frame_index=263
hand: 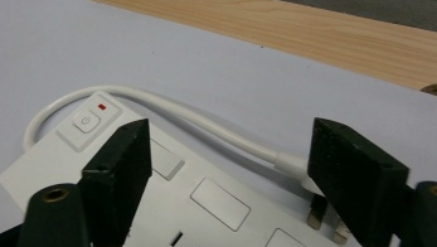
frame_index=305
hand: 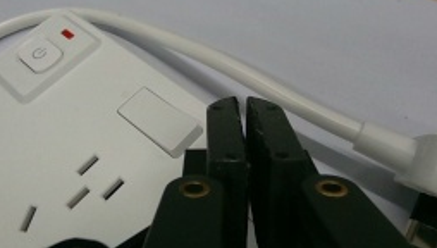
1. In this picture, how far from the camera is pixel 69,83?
Around 138 mm
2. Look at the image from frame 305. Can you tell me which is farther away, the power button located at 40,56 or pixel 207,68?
Pixel 207,68
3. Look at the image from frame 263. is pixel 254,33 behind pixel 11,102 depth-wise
Yes
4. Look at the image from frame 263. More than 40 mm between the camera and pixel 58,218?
Yes
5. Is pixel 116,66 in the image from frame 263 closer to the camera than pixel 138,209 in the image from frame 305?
No
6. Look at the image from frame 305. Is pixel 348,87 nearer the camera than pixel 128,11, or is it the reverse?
Pixel 348,87
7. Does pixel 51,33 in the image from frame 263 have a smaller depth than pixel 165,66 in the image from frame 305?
No
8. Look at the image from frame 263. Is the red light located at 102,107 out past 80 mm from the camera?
Yes
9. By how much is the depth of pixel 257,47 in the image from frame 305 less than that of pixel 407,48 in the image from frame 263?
75 mm
